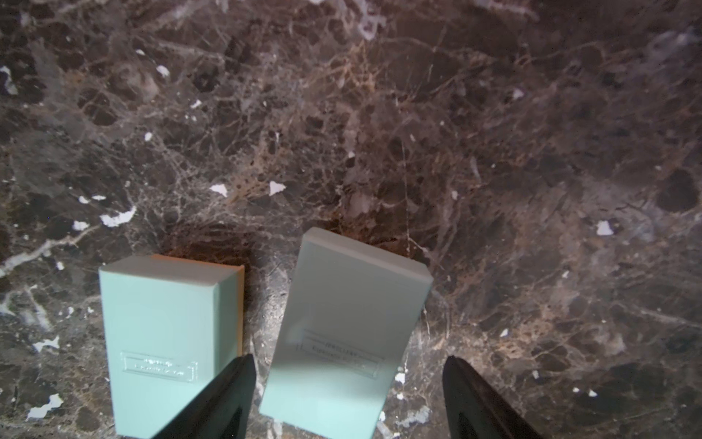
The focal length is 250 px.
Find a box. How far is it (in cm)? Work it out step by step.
Location: (359, 290)
Opposite edges: (283, 319), (401, 359)
Apparent size = √((401 - 283)² + (359 - 319)²) = 125 px
Real size ≈ 4.9 cm
Depth = focal length · real size / apparent size = 250 · 4.9 / 125 = 9.8 cm
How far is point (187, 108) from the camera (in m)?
0.12
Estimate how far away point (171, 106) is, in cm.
11.5
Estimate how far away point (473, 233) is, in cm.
11.5
